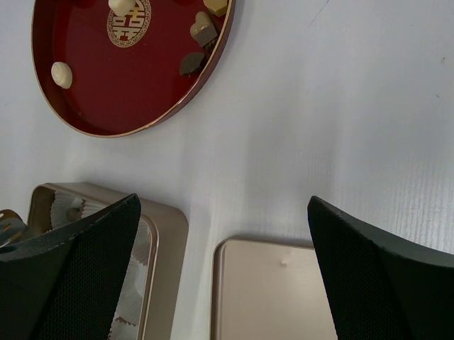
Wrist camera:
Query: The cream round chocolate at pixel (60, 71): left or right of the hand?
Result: left
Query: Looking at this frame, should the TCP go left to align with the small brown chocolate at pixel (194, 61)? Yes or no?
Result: Yes
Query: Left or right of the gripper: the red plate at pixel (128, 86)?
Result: It's left for the red plate at pixel (128, 86).
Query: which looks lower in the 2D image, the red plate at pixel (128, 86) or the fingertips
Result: In the 2D image, the fingertips appear lower than the red plate at pixel (128, 86).
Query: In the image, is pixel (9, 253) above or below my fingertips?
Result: Pixel (9, 253) appears below the fingertips in the image.
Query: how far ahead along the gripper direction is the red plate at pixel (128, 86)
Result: Roughly 21.2 cm.
